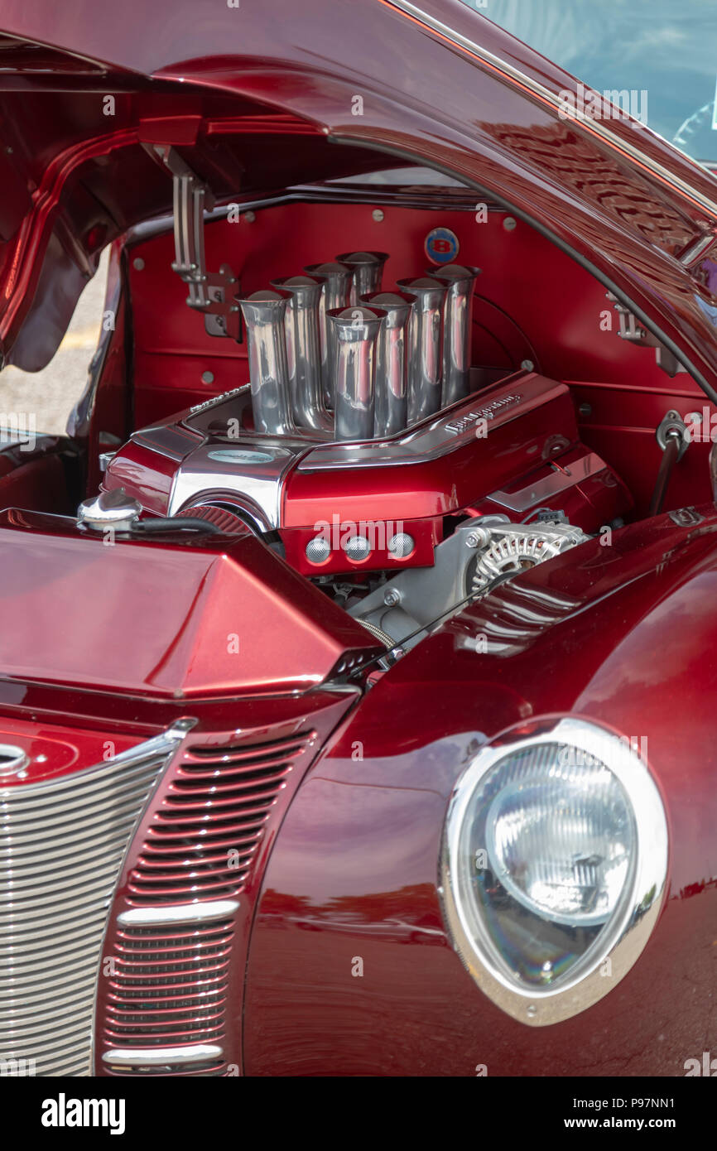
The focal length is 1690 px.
Prompt: From the camera's point of view, is the chrome headlight ring or the black hose at 175,525 farther away?
Response: The black hose sits farther back.

Prompt: What's the camera depth reading for the car engine (m)?
Response: 2.09 m.

Prompt: width of the chrome headlight ring (m)?
Response: roughly 0.20 m

Prompt: Estimate the true distance between the car engine at 379,450 and the black hose at 175,525. Give it in m.
Response: Somewhere around 0.34 m.

